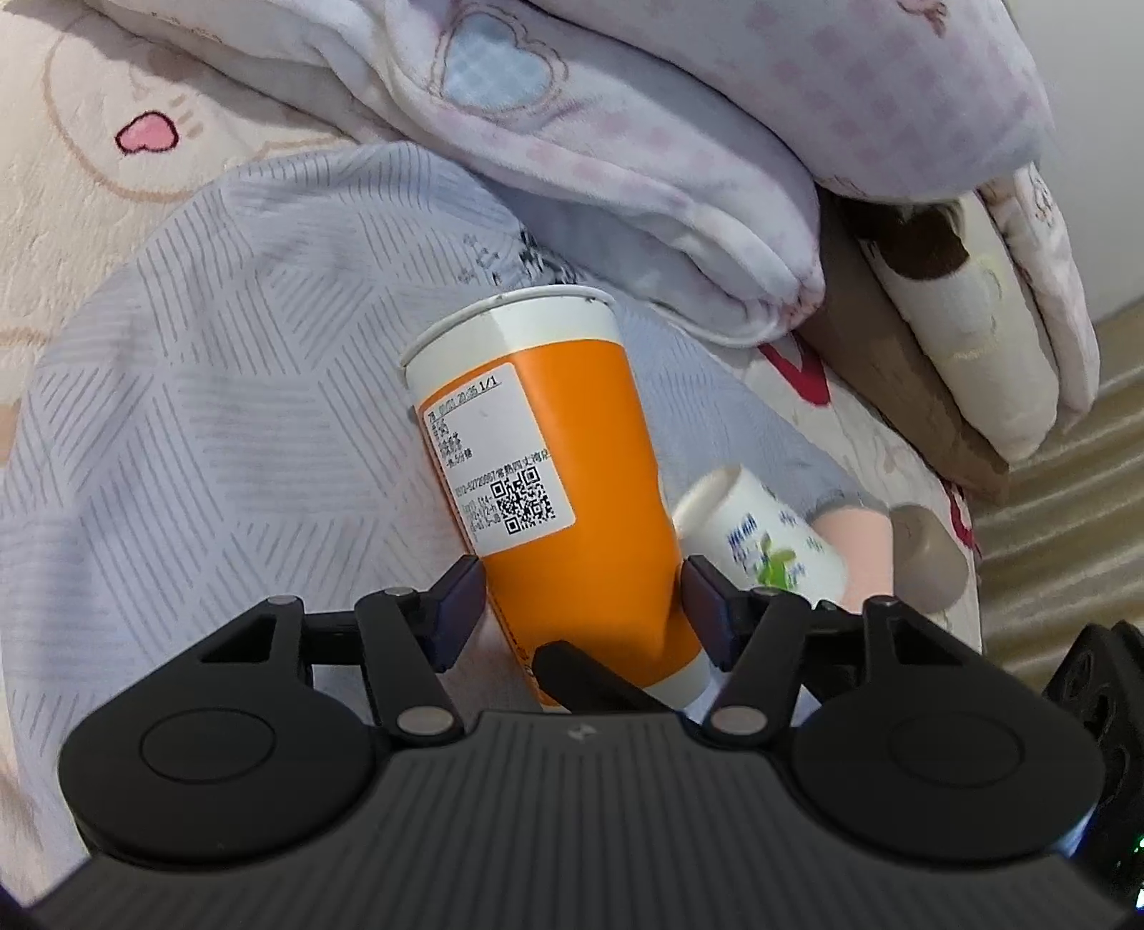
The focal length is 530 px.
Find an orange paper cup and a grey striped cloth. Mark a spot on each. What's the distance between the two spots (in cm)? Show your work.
Orange paper cup: at (530, 415), depth ≈ 14.1 cm
Grey striped cloth: at (220, 441), depth ≈ 15.2 cm
Difference across the image ≈ 10.9 cm
Depth difference = 15.2 − 14.1 = 1.1 cm
Total distance = √(difference across the image² + depth difference²) = √(10.9² + 1.1²) = 11.0 cm
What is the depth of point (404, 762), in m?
0.050
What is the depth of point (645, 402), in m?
0.292
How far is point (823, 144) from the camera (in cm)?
25.4
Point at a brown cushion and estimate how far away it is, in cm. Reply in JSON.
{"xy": [859, 334], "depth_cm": 47.8}
